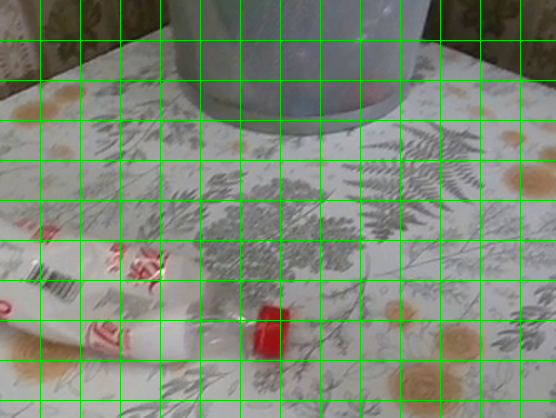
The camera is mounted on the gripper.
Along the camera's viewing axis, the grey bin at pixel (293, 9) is 49.1cm out.
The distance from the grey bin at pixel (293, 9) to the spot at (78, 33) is 27.7cm.
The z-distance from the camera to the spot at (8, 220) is 41.0cm.
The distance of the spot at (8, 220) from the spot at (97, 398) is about 12.7cm.
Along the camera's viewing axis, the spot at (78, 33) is 67.4cm out.
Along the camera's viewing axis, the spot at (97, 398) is 36.3cm out.
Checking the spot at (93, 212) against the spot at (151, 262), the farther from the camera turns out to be the spot at (93, 212).
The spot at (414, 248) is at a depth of 46.0cm.
